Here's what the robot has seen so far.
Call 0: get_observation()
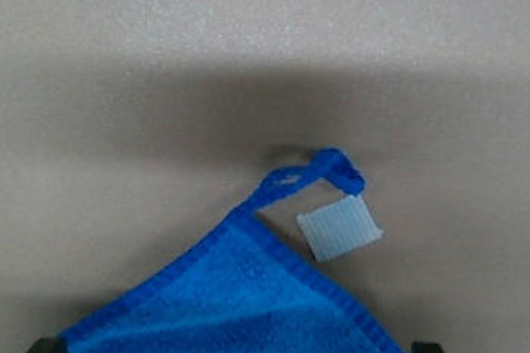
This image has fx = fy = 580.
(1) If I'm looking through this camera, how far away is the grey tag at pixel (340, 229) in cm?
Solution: 18.6 cm
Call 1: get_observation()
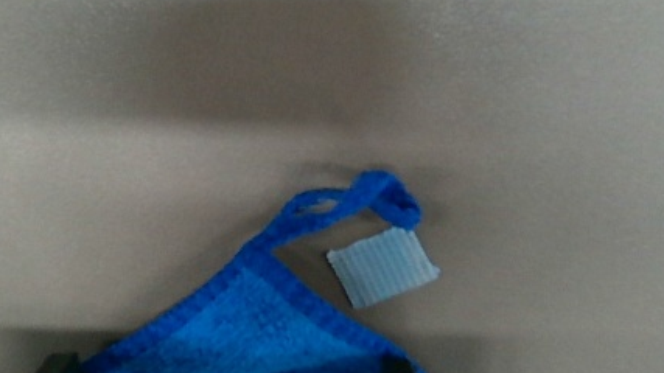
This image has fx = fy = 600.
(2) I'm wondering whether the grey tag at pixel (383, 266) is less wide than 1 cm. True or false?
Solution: false
